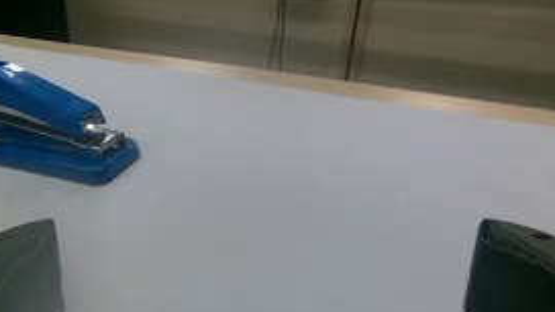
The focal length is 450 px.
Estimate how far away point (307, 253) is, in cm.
22.1
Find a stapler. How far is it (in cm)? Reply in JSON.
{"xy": [29, 129], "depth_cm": 28.5}
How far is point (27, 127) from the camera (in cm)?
28.6
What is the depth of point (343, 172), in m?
0.285
